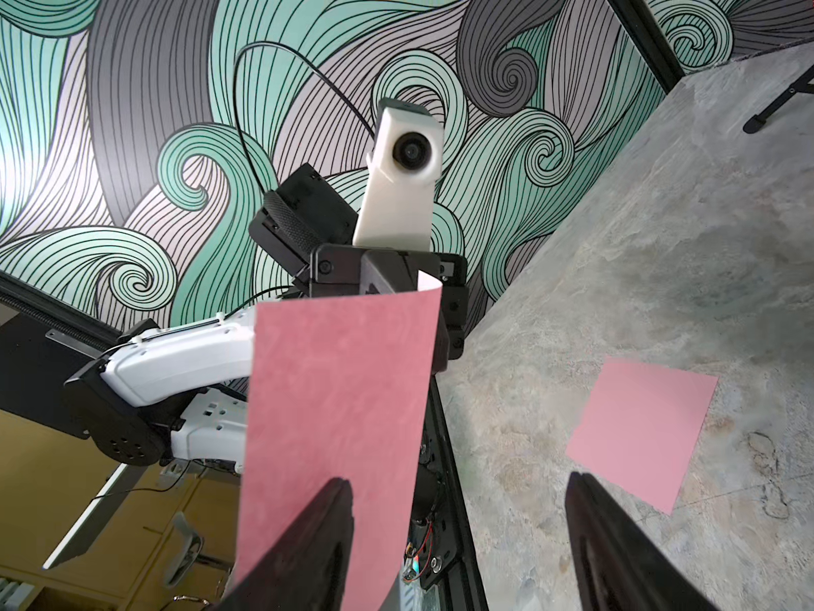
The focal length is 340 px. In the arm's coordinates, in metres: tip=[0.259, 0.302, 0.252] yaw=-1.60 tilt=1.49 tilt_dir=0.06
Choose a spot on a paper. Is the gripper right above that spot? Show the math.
Paper: pixel (635, 436)
Where the gripper would land: below the image
Error right in the image ≈ -0.023 m
Error up in the image ≈ 0.159 m
Image right, in the arm's axes = (cos(yaw), sin(yaw)) = (cos(-1.60), sin(-1.60)) = (-0.029, -1.000)
Image up, in the arm's axes = (-sin(yaw), cos(yaw)) = (1.000, -0.029)
Move = error right · image right + error up · image up = -0.023 · (-0.029, -1.000) + 0.159 · (1.000, -0.029) = (0.160, 0.018) m
New position = tip + move = (0.259, 0.302) + (0.160, 0.018) = (0.419, 0.320) m
Distance to move = √(0.160² + 0.018²) = 0.161 m
Lined up (within 0.02 m)? 0.161 ≥ 0.02, so no
